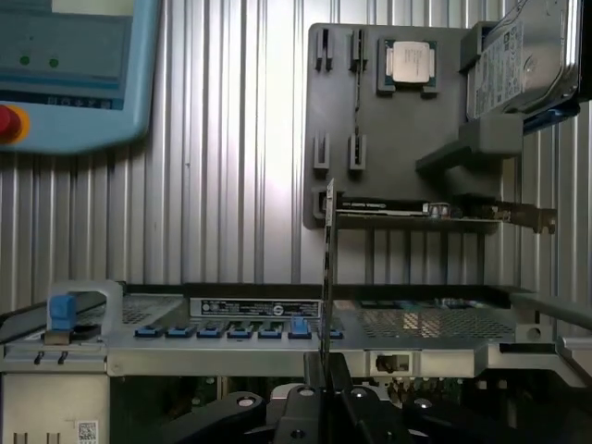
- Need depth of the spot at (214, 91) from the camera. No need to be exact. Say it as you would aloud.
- thirty-nine centimetres
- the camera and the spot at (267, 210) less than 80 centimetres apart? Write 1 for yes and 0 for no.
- 1
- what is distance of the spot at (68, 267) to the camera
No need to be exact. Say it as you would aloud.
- thirty-nine centimetres
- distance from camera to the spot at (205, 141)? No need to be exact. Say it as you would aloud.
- thirty-nine centimetres
